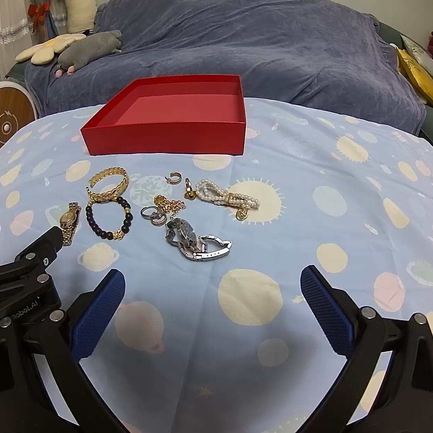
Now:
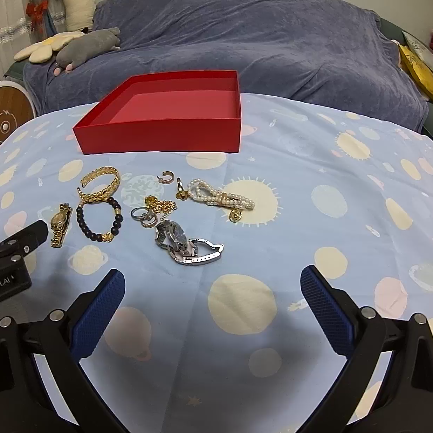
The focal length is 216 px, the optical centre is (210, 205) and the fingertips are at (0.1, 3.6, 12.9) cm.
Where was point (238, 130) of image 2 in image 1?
[242, 134]
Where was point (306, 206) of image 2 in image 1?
[307, 206]
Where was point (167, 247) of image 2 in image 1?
[177, 243]
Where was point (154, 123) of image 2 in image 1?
[162, 126]
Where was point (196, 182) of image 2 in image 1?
[204, 182]
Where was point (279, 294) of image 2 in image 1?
[284, 287]
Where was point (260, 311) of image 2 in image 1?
[267, 303]
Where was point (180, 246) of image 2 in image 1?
[190, 242]
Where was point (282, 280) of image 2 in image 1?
[286, 274]
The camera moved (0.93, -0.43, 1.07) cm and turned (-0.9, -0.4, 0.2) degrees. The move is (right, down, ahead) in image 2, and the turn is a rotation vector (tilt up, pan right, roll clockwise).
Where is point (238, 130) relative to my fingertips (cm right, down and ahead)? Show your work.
Match in image 1: (242, 134)
Lens distortion: small
Corrected for the turn = (242, 134) rotated by (0.9, 0.4, -0.2) degrees = (243, 130)
Disparity in x = 243 - 238 = 5 px, too small to triangulate
Depth ≈ 25.0 cm
Right of the camera ≈ 3.4 cm
Down from the camera ≈ -9.1 cm
Offset = (right, down, depth) - fingertips = (3.4, -9.1, 25.0) - (0.1, 3.6, 12.9) = (3.3, -12.7, 12.1) cm
Is that point where the fingertips would close? no
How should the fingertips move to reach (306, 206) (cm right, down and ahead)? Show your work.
Match in image 1: (307, 206)
Lens distortion: small
Corrected for the turn = (307, 206) rotated by (0.9, 0.4, -0.2) degrees = (309, 202)
Disparity in y = 202 - 206 = -4 px, too small to triangulate
Depth ≈ 21.7 cm
Right of the camera ≈ 10.3 cm
Down from the camera ≈ 0.1 cm
Offset = (right, down, depth) - fingertips = (10.3, 0.1, 21.7) - (0.1, 3.6, 12.9) = (10.2, -3.5, 8.8) cm
Is that point where the fingertips would close? no
